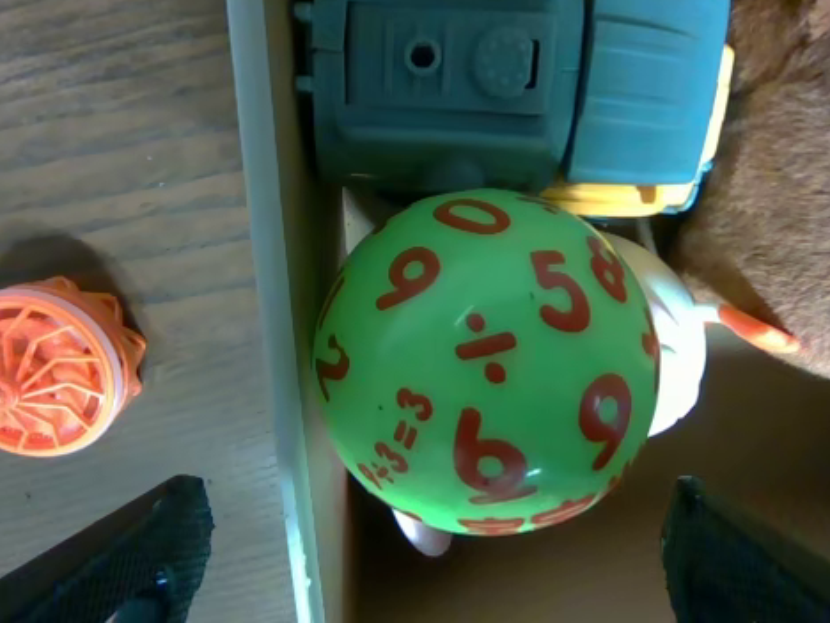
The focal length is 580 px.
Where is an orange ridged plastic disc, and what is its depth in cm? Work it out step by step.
Position in the image: (38, 364)
Edge pixels: (26, 282), (60, 455)
Size in pixels = √((60 - 26)² + (455 - 282)²) = 176 px
True size ≈ 5.2 cm
Depth = focal length · true size / size in pixels = 580 · 5.2 / 176 = 17.1 cm
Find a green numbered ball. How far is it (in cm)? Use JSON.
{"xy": [485, 364], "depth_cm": 9.1}
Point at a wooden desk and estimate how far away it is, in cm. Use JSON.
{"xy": [34, 126], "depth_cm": 17.0}
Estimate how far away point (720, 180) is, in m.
0.13
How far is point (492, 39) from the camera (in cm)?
10.5
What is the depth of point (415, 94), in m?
0.11
